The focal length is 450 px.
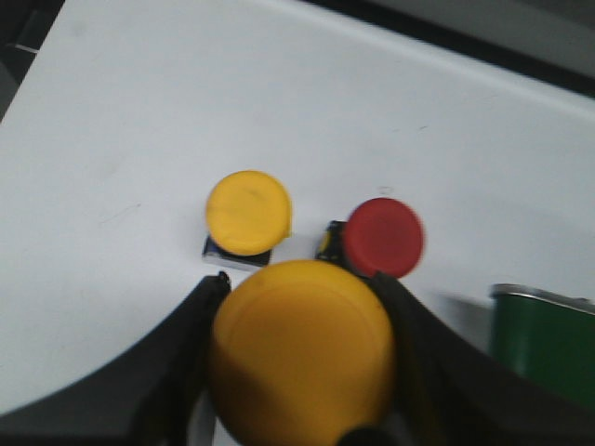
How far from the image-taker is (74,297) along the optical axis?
0.236 meters

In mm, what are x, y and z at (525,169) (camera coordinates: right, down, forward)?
(149, -22, 301)

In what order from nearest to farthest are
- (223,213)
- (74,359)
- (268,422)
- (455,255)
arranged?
(268,422) < (223,213) < (74,359) < (455,255)

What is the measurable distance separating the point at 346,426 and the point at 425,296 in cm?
18.9

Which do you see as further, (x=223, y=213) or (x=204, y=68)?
(x=204, y=68)

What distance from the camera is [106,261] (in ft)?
0.798

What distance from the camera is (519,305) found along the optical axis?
20.7 centimetres

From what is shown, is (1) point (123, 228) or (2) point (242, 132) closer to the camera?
(1) point (123, 228)

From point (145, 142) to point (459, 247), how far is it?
19.7 centimetres

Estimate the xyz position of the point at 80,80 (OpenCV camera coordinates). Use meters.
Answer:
(-0.128, -0.072, 0.269)

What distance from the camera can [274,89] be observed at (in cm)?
28.9

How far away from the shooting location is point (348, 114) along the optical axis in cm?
29.2

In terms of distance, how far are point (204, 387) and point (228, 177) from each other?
4.17 inches

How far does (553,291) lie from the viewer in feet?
0.918

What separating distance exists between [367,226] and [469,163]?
0.442ft

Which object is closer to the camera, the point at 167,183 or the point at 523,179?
the point at 167,183

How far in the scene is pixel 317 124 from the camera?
28.7cm

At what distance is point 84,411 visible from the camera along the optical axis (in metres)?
0.062

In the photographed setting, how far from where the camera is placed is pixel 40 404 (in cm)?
6.5

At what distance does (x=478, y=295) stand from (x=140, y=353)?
0.235 m

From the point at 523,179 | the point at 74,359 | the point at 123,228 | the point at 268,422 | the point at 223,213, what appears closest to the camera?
the point at 268,422

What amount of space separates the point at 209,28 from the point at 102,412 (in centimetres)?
27.2

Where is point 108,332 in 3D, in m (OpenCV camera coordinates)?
(-0.097, 0.066, 0.234)
